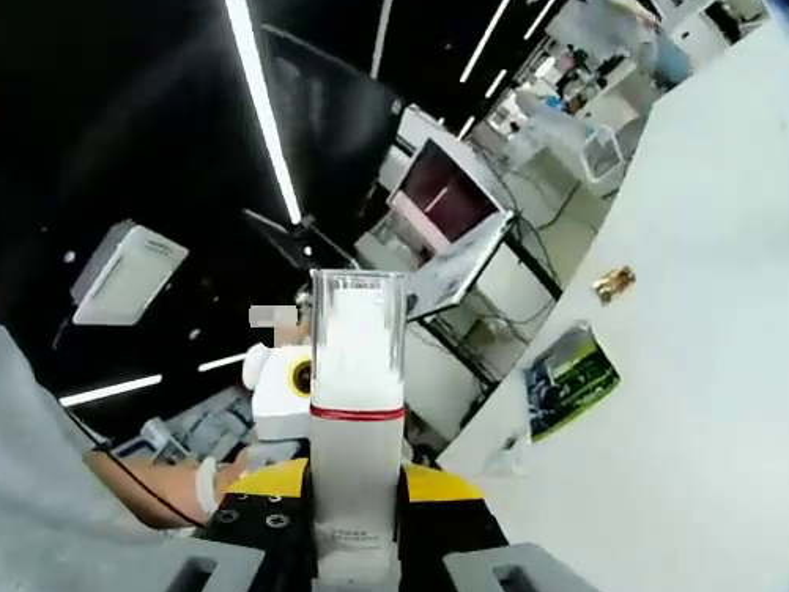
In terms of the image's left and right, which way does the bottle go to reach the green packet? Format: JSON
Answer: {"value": "right"}
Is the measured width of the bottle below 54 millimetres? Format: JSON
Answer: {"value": true}
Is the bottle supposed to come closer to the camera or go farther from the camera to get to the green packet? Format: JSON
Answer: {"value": "farther"}
